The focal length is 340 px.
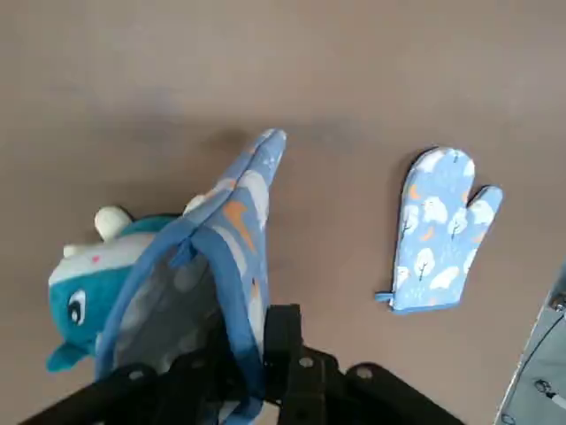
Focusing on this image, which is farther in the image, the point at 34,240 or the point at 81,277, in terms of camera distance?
the point at 34,240

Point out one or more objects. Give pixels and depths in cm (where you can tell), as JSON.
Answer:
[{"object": "mitt", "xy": [228, 252]}, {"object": "doll", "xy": [88, 282], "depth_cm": 26.8}]

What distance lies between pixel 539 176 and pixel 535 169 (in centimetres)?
1.7

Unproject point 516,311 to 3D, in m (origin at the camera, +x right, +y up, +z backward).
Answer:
(0.434, -0.179, -0.639)

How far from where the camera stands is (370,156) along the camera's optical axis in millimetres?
454

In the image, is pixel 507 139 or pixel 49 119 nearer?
pixel 49 119

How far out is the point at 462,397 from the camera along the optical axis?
696 mm

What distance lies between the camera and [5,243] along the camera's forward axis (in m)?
0.383

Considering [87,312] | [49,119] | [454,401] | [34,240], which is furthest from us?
[454,401]

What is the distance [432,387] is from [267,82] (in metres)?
0.633

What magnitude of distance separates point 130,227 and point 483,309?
602 mm

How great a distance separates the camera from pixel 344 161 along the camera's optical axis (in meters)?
0.448

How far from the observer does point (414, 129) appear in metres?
0.456

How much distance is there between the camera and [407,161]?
0.470 m

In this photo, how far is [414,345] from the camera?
0.605 meters

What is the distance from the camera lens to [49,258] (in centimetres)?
40.0

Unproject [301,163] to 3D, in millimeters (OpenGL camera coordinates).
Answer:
(19, 67, -434)

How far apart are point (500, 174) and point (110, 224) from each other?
21.53 inches
